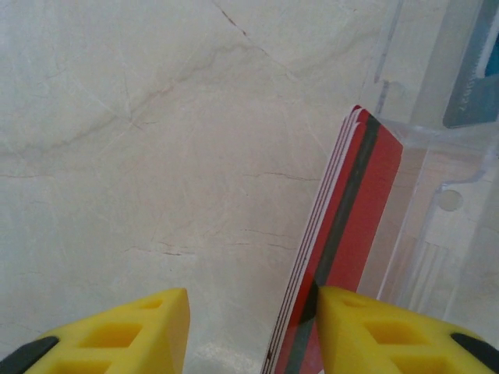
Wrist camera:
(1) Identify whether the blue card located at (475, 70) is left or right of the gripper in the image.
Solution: Right.
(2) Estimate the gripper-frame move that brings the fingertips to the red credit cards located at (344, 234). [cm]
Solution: 2.9 centimetres right / 1.8 centimetres up / 1.1 centimetres forward.
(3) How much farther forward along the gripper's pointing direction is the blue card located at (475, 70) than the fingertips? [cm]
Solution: 5.5 centimetres.
